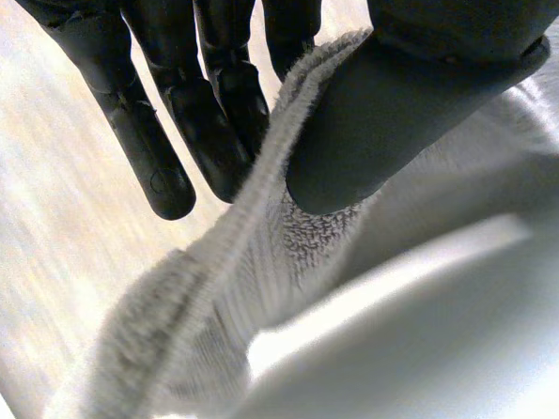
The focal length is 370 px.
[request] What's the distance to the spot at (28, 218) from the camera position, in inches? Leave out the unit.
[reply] 19.9
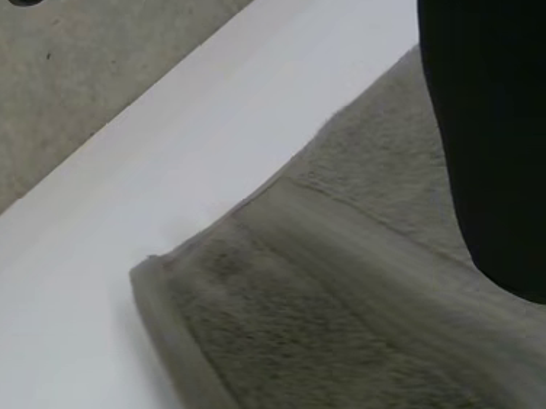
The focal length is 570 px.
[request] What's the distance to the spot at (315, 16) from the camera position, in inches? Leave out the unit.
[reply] 19.8
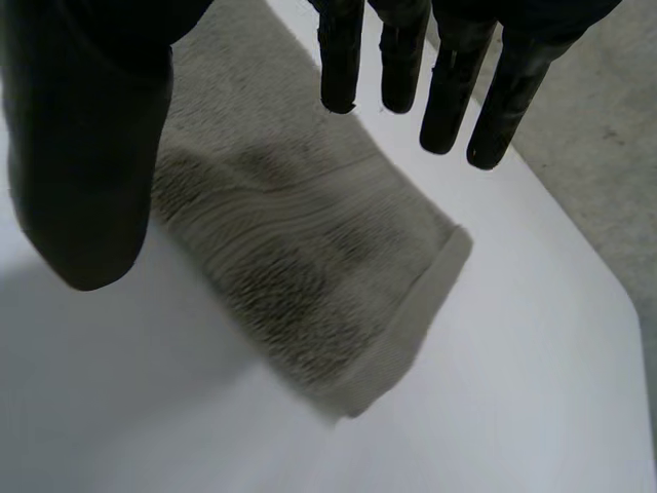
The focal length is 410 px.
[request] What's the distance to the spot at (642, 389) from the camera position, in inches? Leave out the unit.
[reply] 18.3
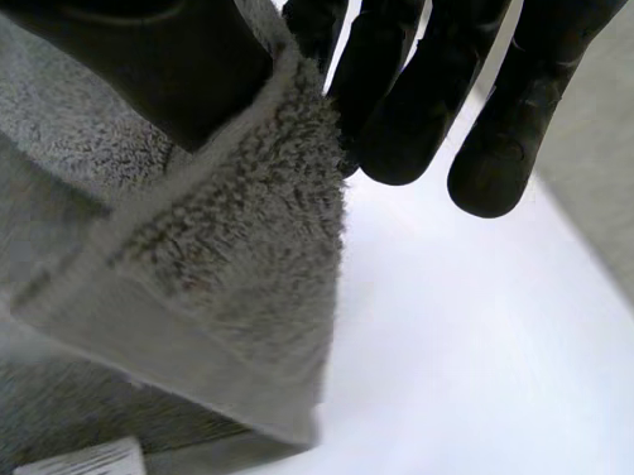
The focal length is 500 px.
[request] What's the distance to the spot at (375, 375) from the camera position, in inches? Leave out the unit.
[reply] 14.2
